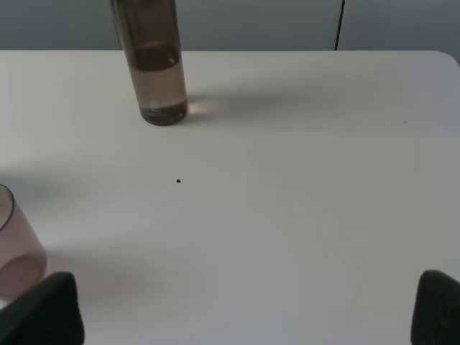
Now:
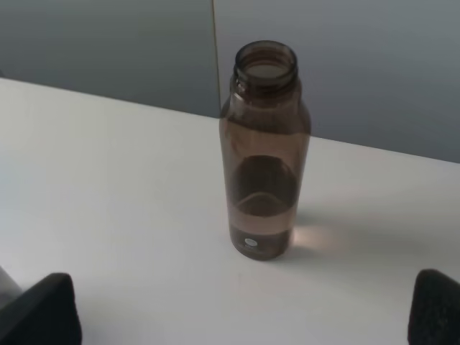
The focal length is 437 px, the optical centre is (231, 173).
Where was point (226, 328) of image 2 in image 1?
[146, 161]
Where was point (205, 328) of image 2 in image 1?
[129, 165]
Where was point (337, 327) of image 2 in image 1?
[226, 147]
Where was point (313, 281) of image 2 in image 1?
[207, 128]
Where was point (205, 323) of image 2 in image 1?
[129, 162]
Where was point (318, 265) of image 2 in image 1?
[209, 120]
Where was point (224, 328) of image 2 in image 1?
[144, 162]
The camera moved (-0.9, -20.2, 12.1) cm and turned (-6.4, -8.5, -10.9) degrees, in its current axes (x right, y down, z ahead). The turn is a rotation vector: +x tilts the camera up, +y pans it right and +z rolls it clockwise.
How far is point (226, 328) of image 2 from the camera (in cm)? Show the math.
Same point in image 1: (146, 161)
Lens distortion: small
Corrected for the turn = (146, 161) rotated by (6.4, 8.5, 10.9) degrees = (219, 103)
Parallax in y = 103 - 328 = -225 px
Pixels from centre = 103 - 173 = -70 px
Depth = (focal length × move down - pixels from centre × move ahead) / parallax = (437 × (-20.2) - (-70) × 12.1) / (-225) = (-8827.4 - (-847)) / (-225) = -7980.4 / (-225) = 35.5 cm
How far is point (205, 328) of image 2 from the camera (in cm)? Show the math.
Same point in image 1: (129, 165)
Lens distortion: small
Corrected for the turn = (129, 165) rotated by (6.4, 8.5, 10.9) degrees = (202, 104)
Parallax in y = 104 - 328 = -224 px
Pixels from centre = 104 - 173 = -69 px
Depth = (focal length × move down - pixels from centre × move ahead) / parallax = (437 × (-20.2) - (-69) × 12.1) / (-224) = (-8827.4 - (-834.9)) / (-224) = -7992.5 / (-224) = 35.7 cm
